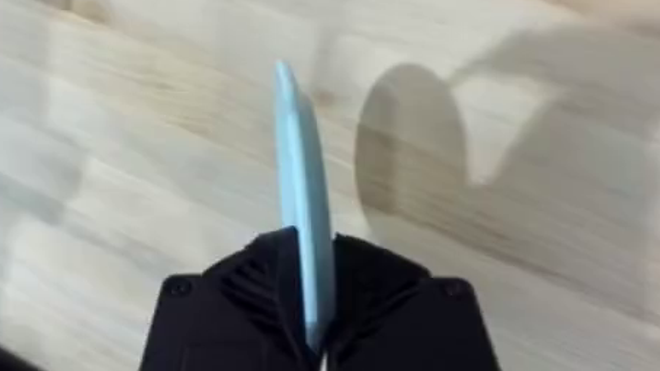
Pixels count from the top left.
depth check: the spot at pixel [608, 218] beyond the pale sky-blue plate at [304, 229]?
Yes
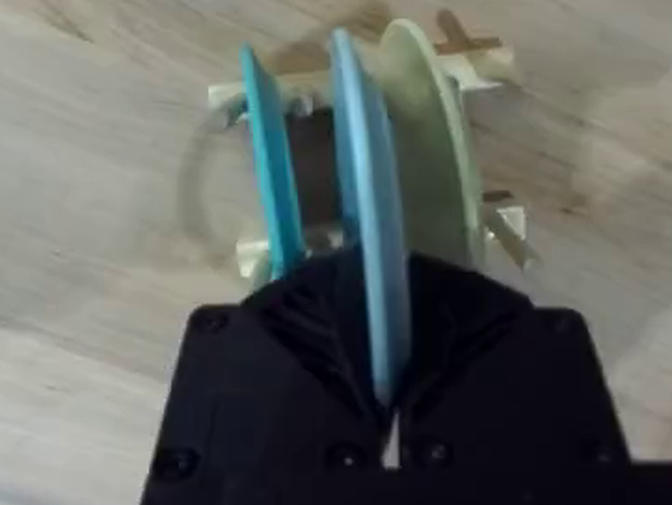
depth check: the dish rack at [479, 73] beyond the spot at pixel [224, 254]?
No
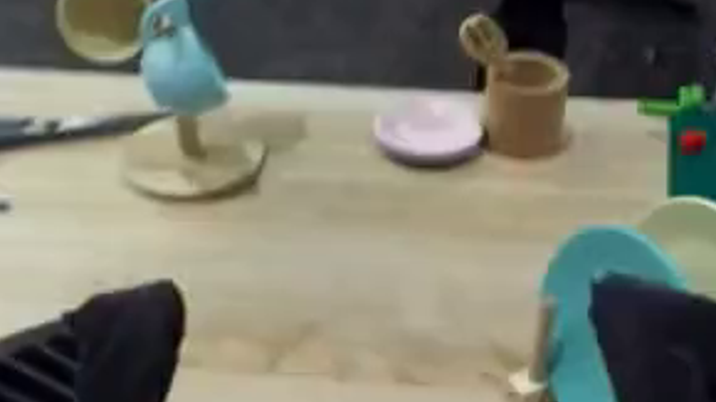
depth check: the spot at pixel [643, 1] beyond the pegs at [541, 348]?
Yes
